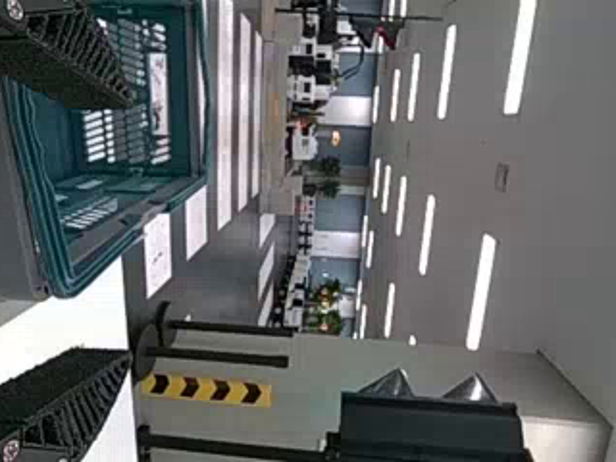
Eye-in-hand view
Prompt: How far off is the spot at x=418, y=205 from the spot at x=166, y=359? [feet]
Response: 18.5

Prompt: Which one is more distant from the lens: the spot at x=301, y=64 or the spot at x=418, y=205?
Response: spot at x=301, y=64

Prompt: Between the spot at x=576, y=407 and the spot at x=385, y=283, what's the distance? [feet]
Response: 23.6

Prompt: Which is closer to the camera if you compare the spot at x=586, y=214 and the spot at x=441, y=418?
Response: spot at x=441, y=418

